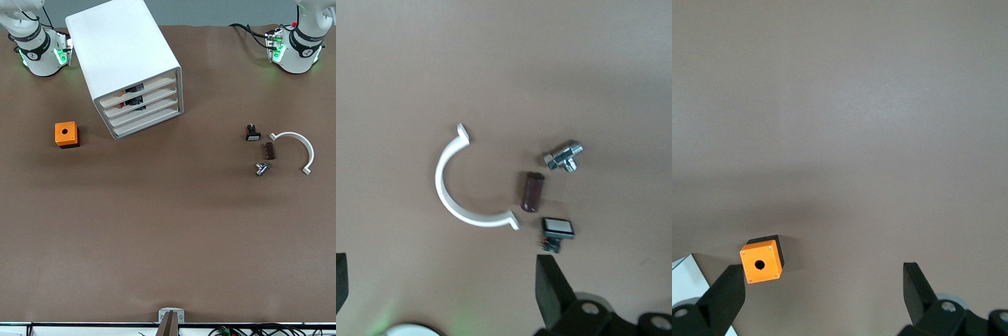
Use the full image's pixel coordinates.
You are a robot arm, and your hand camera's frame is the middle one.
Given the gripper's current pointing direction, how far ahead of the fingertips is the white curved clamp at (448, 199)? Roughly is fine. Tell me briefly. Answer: 0.37 metres.
